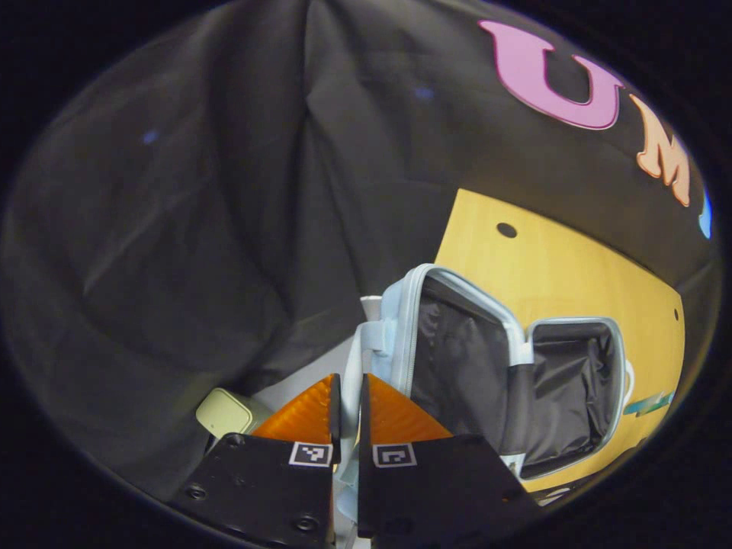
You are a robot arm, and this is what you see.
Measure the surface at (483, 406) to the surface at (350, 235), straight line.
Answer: 71.4 centimetres.
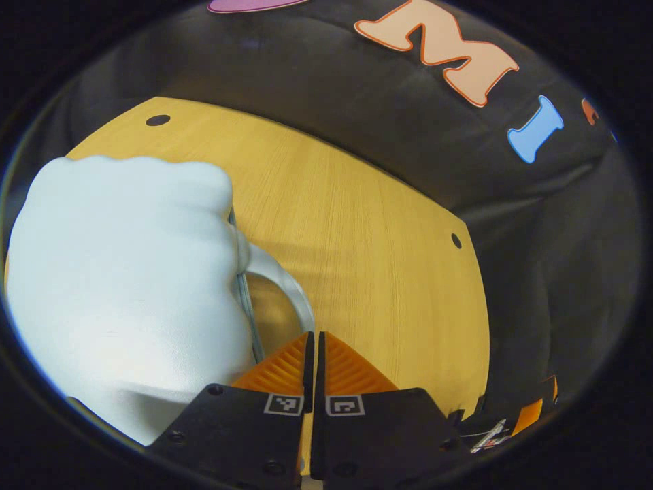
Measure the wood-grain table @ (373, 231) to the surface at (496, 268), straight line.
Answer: 54.5 centimetres.
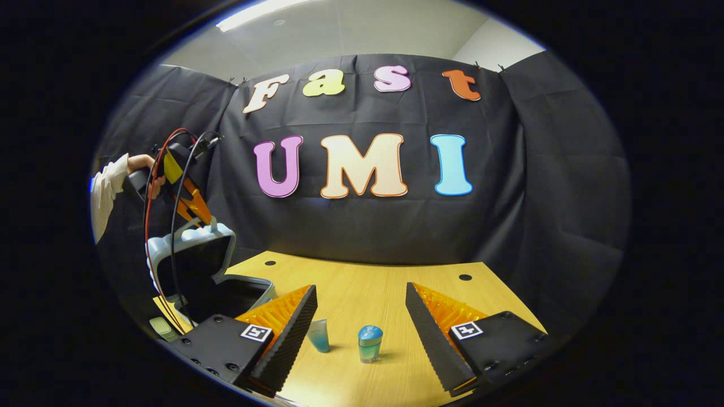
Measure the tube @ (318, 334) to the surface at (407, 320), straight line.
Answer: 27.5 centimetres.
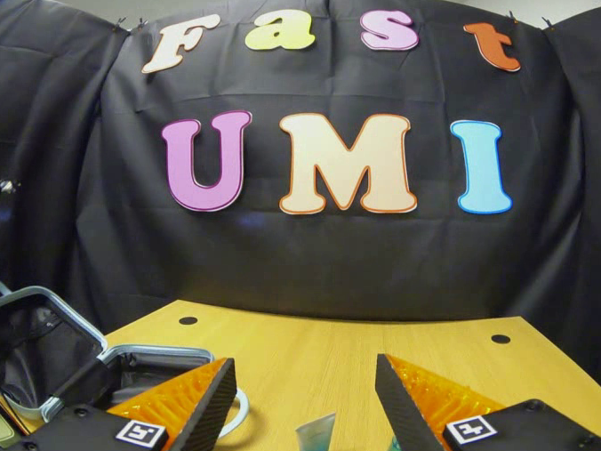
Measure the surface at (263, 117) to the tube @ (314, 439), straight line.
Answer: 84.5 centimetres.
